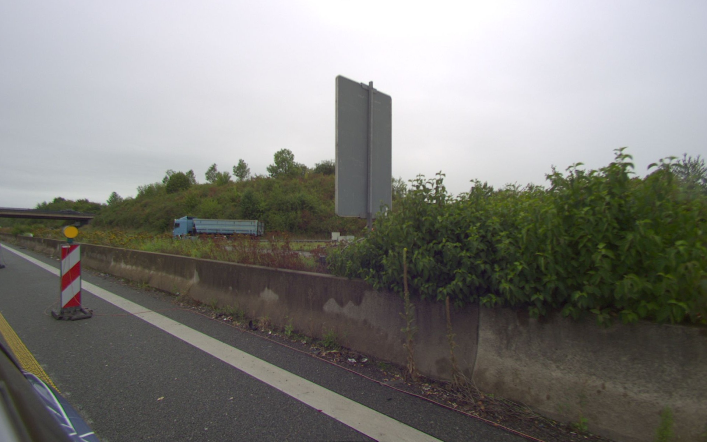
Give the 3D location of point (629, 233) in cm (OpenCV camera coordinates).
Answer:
(192, 9, 250)

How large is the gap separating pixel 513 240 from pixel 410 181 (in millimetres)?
1236

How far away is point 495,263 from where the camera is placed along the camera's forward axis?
3126 millimetres

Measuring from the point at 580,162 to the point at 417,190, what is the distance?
1.74 m

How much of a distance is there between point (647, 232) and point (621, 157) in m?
0.58

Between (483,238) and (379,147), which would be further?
(379,147)

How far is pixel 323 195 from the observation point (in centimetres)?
7200

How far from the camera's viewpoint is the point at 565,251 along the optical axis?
2.58m

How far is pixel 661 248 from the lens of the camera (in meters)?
2.41

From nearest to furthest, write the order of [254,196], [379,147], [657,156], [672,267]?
[672,267]
[657,156]
[379,147]
[254,196]

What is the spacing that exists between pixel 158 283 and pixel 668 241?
28.9 ft

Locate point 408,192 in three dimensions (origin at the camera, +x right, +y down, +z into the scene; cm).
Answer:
(67, -30, 409)

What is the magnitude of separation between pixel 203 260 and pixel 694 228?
7083 mm

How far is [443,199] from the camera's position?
3.84 meters

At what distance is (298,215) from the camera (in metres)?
64.2

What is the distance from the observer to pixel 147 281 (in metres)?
8.83

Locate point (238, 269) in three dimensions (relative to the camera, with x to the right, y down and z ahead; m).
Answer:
(-1.85, 0.81, 6.18)

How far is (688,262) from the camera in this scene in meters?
2.25

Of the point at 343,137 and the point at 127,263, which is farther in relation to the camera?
the point at 127,263

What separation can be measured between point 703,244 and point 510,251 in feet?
3.85

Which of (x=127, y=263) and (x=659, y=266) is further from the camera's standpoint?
(x=127, y=263)

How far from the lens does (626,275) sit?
94.9 inches

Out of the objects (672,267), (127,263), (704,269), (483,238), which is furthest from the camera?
(127,263)
